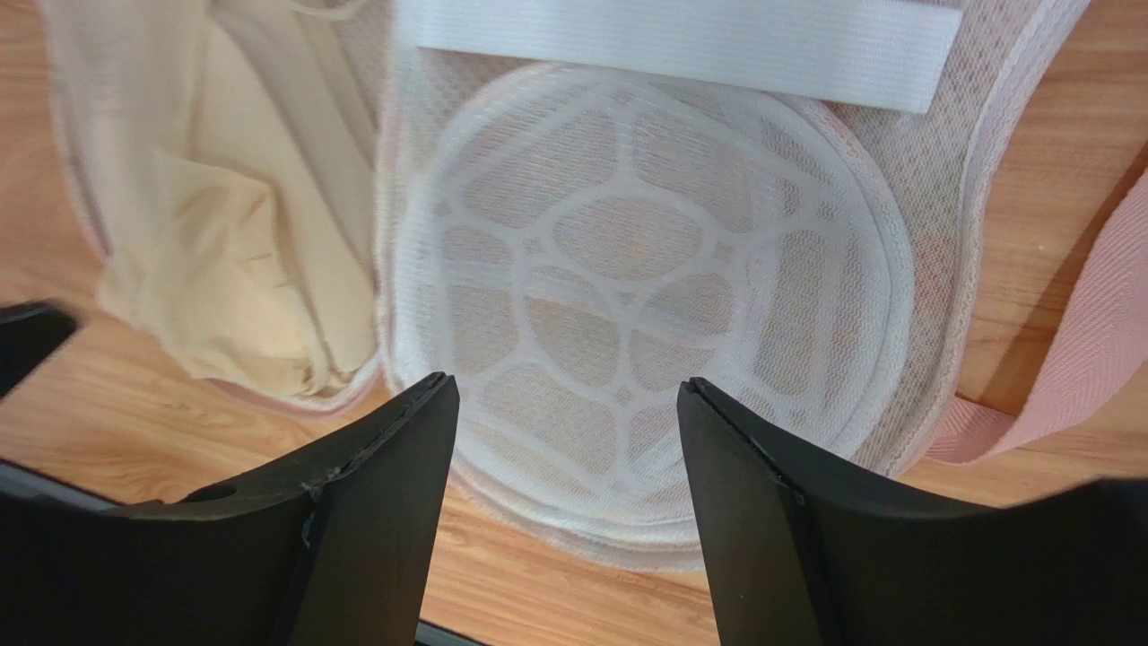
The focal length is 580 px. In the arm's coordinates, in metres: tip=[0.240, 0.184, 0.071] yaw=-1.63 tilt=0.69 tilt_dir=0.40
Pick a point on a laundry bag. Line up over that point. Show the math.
Laundry bag: pixel (587, 200)
Spot straight below the gripper: (612, 339)
Error right in the picture ~ -0.006 m
Error up in the picture ~ 0.045 m
Picture right, in the arm's axes = (cos(yaw), sin(yaw)) = (cos(-1.63), sin(-1.63)) = (-0.059, -0.998)
Picture up, in the arm's axes = (-sin(yaw), cos(yaw)) = (0.998, -0.059)
Move = error right * picture right + error up * picture up = -0.006 * (-0.059, -0.998) + 0.045 * (0.998, -0.059) = (0.045, 0.003) m
Target = tip + move = (0.240, 0.184) + (0.045, 0.003) = (0.285, 0.187) m
Distance to move = sqrt(0.045**2 + 0.003**2) = 0.045 m
Lined up before moving (within 0.02 m)? 0.045 >= 0.02, so no
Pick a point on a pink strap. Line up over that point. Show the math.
Pink strap: pixel (1098, 353)
Spot straight below the gripper: (612, 339)
Error right in the picture ~ 0.131 m
Error up in the picture ~ 0.007 m, after correcting for the viewing angle (in raw pixels, the point is below the landing spot)
Picture right, in the arm's axes = (cos(yaw), sin(yaw)) = (cos(-1.63), sin(-1.63)) = (-0.059, -0.998)
Picture up, in the arm's axes = (-sin(yaw), cos(yaw)) = (0.998, -0.059)
Move = error right * picture right + error up * picture up = 0.131 * (-0.059, -0.998) + 0.007 * (0.998, -0.059) = (-0.001, -0.131) m
Target = tip + move = (0.240, 0.184) + (-0.001, -0.131) = (0.239, 0.053) m
Distance to move = sqrt((-0.001)**2 + (-0.131)**2) = 0.131 m
Lined up before moving (within 0.02 m)? 0.131 >= 0.02, so no
